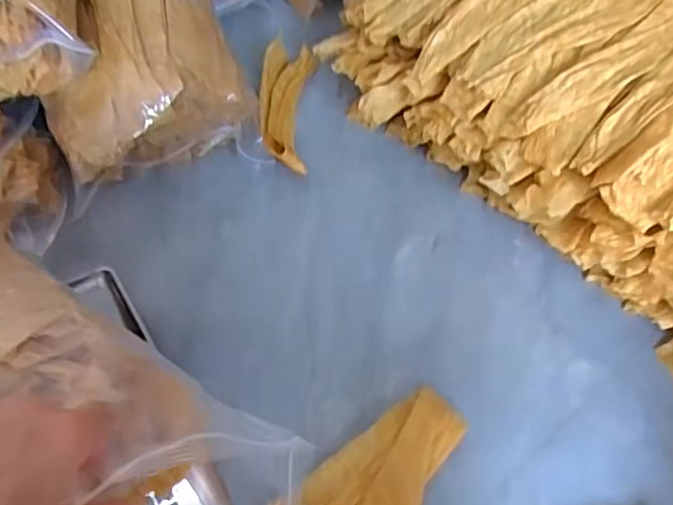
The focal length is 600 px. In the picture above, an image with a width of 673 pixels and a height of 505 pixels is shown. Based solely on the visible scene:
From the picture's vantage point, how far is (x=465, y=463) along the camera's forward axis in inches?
29.17

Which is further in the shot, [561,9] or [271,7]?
[271,7]

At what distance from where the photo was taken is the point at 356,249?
0.953m

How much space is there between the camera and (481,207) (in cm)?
100.5

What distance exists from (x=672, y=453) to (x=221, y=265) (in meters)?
0.650

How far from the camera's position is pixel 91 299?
724mm

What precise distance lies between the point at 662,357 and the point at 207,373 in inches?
24.54

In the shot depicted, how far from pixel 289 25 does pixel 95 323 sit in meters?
1.059

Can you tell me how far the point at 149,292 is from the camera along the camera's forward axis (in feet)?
2.793

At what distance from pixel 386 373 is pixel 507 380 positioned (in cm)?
16.7

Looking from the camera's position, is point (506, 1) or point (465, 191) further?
point (465, 191)

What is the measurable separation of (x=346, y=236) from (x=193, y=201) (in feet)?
0.832

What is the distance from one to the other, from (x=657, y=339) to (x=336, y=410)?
18.60 inches

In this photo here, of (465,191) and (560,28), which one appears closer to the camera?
(560,28)

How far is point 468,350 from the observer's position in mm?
854

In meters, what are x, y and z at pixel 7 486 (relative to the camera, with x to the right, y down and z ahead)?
(-0.125, 0.089, 0.227)

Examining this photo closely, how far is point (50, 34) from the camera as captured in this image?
0.741 m

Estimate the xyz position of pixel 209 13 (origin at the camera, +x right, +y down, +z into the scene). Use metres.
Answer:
(-0.203, -0.382, 0.961)

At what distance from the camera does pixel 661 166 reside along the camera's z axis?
2.377 ft

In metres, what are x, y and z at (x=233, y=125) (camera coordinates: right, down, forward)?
(-0.164, -0.203, 0.960)

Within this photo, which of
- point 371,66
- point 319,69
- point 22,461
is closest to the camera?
point 22,461

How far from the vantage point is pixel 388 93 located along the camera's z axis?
38.77 inches

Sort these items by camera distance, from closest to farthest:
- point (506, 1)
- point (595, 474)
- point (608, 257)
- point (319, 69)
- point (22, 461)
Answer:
point (22, 461) < point (595, 474) < point (608, 257) < point (506, 1) < point (319, 69)
